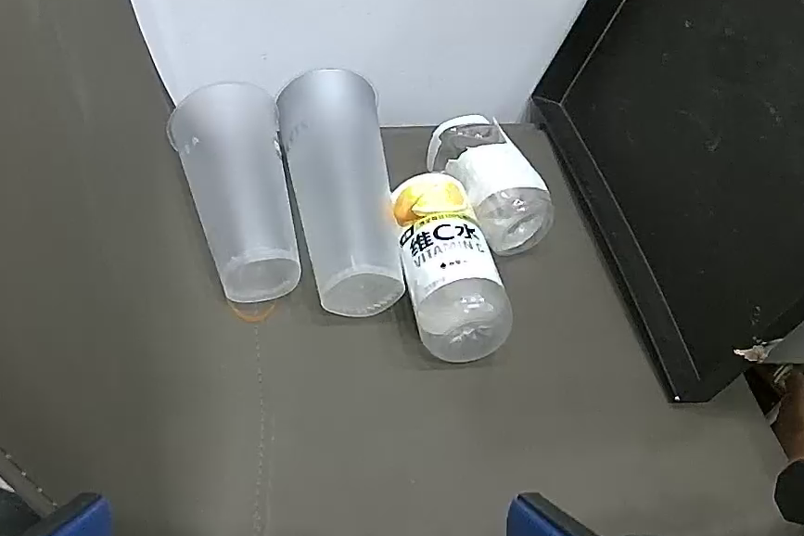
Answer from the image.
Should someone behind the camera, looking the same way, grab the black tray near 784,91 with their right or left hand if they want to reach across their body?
Left.
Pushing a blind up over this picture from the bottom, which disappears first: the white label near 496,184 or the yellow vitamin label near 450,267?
The yellow vitamin label.
